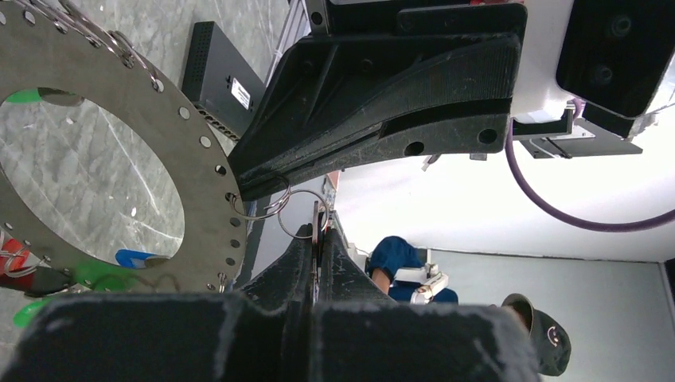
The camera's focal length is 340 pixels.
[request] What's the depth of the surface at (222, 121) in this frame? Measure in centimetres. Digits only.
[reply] 41.8
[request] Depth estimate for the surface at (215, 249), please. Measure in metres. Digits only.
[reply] 0.138
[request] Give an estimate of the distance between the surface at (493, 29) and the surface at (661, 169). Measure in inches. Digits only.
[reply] 72.5
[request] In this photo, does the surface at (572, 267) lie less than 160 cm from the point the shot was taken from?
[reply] no
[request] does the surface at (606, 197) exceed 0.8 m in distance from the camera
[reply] yes
